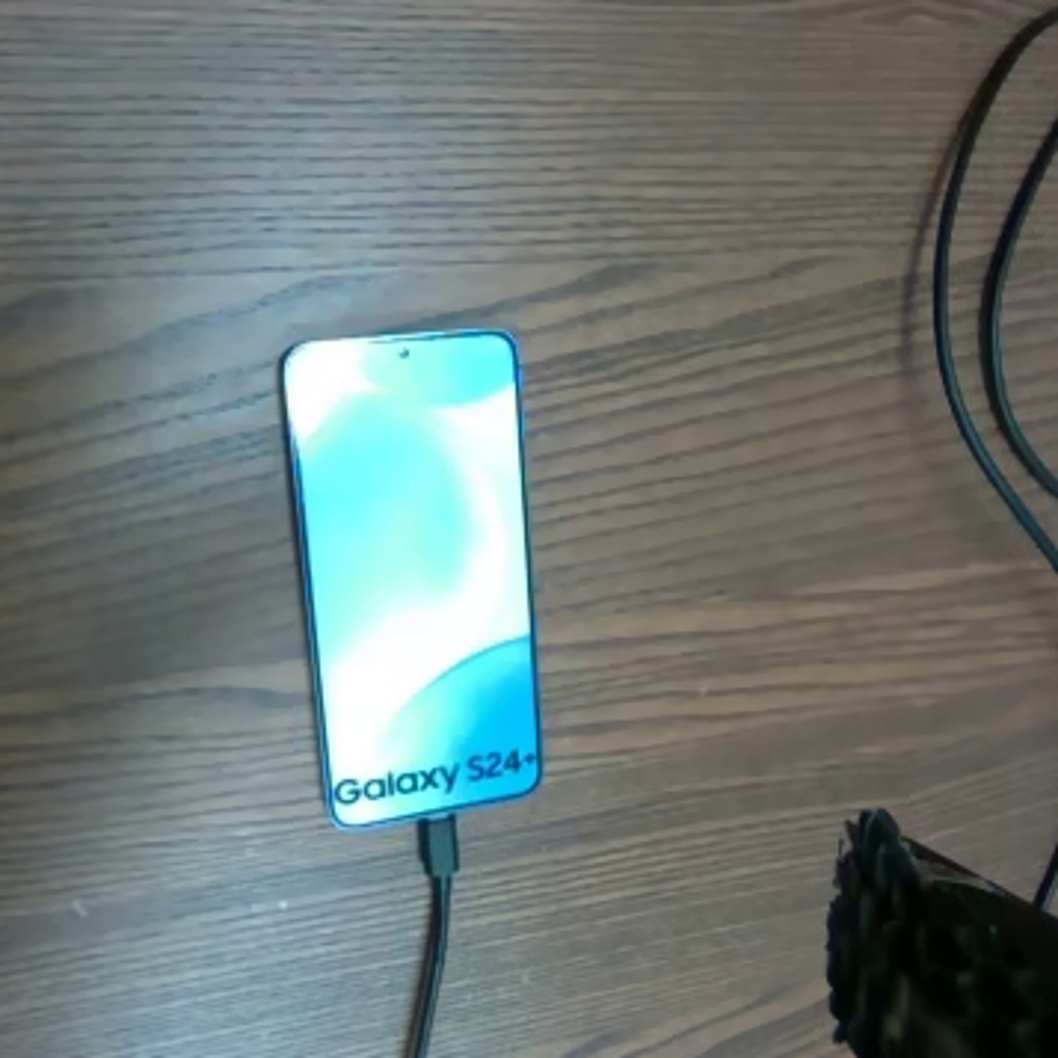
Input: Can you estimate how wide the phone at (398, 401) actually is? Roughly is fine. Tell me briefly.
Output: Something like 74 mm.
